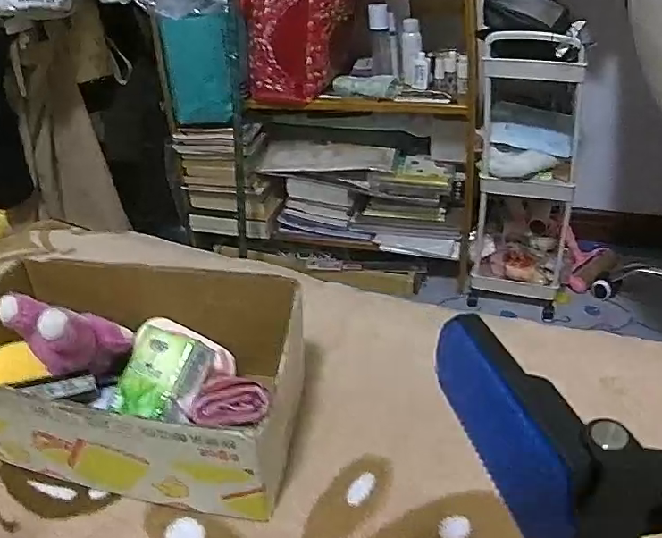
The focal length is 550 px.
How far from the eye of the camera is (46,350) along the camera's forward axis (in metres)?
0.334

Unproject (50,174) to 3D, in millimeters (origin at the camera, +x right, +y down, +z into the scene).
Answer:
(-678, -216, 1203)

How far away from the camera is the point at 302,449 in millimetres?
410

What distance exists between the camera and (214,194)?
4.096ft

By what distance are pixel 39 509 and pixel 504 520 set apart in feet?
1.079

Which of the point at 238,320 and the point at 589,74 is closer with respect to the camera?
the point at 238,320

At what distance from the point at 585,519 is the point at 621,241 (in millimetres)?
1449

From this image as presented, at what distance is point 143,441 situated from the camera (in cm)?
30.8

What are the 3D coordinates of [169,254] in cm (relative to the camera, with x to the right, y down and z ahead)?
(-20.4, -1.7, 68.1)

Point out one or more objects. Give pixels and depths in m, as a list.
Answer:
- cluttered wooden shelf (316,65): 1.061 m
- folded pink cloth (230,401): 0.301 m
- yellow plush (2,360): 0.350 m
- small white cart (530,174): 1.011 m
- green tissue pack (159,370): 0.347 m
- pink plush toy (65,333): 0.320 m

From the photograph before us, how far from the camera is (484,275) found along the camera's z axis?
116.9cm

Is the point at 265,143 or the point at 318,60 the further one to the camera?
the point at 265,143

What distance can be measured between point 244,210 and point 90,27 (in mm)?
562

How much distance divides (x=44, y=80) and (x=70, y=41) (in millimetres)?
112

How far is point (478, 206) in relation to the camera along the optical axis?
3.673 ft

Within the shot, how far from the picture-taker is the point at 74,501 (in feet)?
1.164

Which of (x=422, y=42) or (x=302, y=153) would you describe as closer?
(x=422, y=42)

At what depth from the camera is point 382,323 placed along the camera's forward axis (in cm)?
53.4
